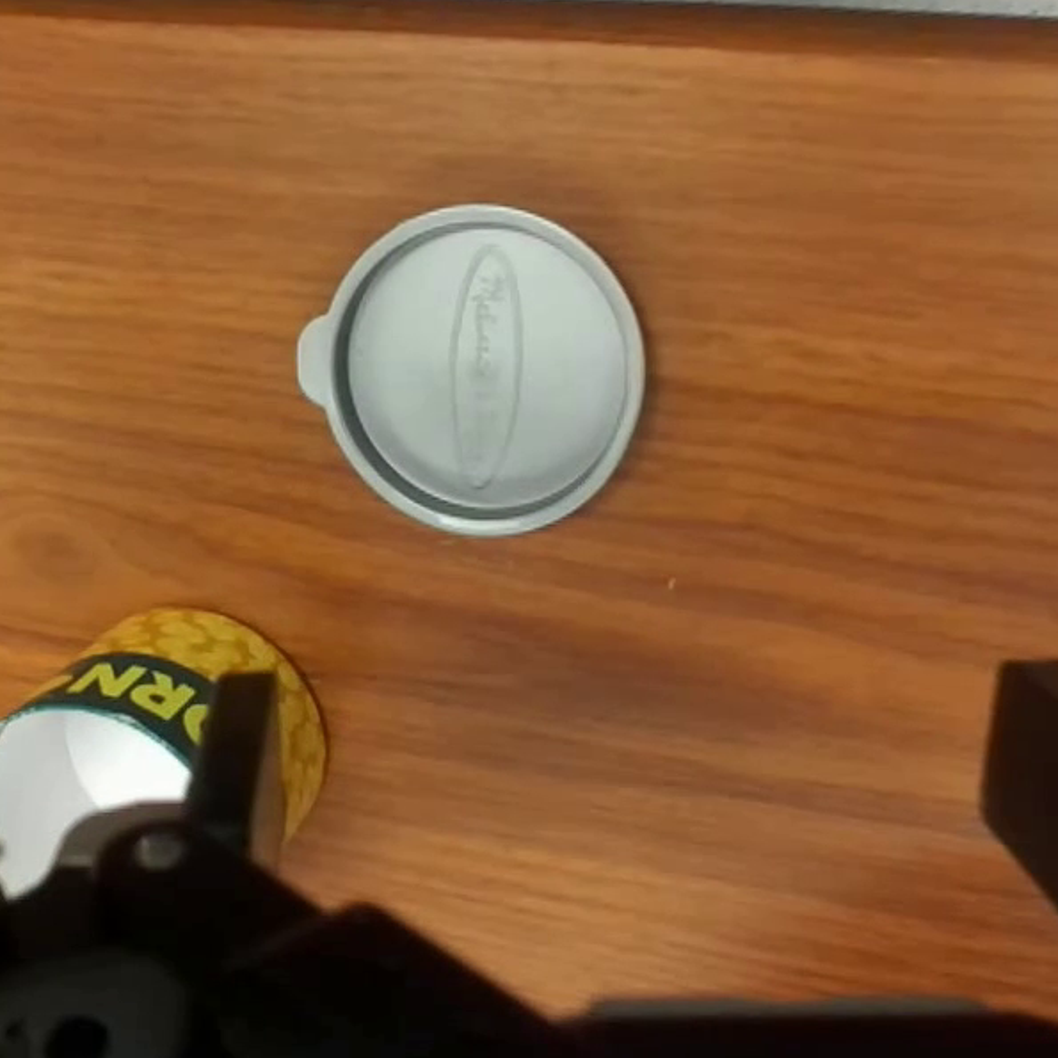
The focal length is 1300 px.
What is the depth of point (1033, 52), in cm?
22.4
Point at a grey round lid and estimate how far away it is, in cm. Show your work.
Position in the image: (472, 349)
Edges: (366, 252), (600, 486)
Size in the image = √((600 − 366)² + (486 − 252)²) = 331 px
Physical size ≈ 6.5 cm
Depth = focal length × physical size / size in the image = 1300 × 6.5 / 331 = 25.5 cm
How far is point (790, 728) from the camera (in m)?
0.269
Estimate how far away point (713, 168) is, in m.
0.241
